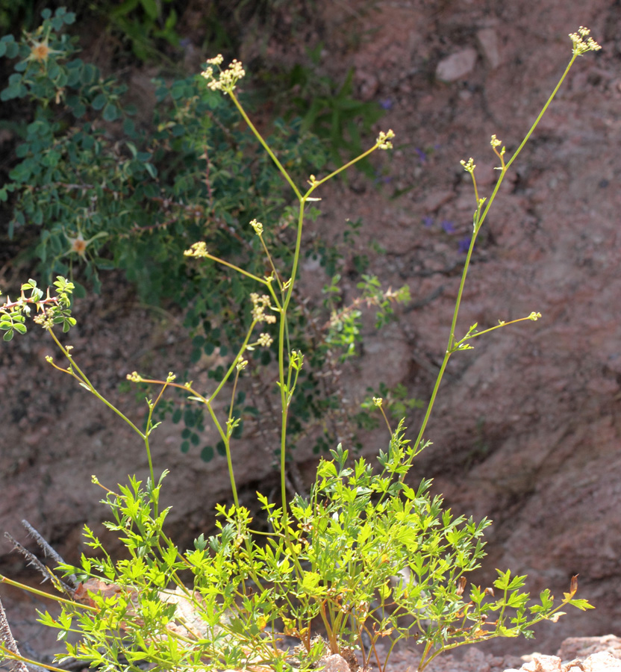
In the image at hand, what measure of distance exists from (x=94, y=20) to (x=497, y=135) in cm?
215

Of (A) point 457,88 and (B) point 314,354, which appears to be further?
(A) point 457,88

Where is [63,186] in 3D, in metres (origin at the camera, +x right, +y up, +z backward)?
(-0.83, 0.50, -2.04)

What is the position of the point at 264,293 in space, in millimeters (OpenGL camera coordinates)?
(-171, 160, -2270)

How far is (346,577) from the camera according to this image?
4.42 feet

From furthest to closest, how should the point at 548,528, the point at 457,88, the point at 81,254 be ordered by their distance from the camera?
the point at 457,88 > the point at 548,528 > the point at 81,254

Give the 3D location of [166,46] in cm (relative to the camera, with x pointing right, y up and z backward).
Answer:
(-75, 149, -314)

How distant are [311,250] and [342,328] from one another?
0.35 meters

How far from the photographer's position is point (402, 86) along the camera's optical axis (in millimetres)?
3201

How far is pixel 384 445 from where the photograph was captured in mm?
2785

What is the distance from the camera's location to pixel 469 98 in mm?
3150

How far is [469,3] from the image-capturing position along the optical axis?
3174 millimetres

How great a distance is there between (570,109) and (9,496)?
3.28 meters

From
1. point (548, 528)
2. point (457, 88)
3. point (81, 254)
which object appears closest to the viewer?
point (81, 254)

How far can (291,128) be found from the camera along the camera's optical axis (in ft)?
7.47

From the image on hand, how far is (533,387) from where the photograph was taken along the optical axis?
282cm

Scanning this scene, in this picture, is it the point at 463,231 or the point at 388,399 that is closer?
the point at 388,399

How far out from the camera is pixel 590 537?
2607mm

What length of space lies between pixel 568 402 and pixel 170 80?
8.16 ft

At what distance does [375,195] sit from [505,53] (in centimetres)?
99

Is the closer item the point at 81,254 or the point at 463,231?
the point at 81,254

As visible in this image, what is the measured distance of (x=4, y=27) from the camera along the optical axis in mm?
2975

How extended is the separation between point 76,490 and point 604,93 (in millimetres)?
3178
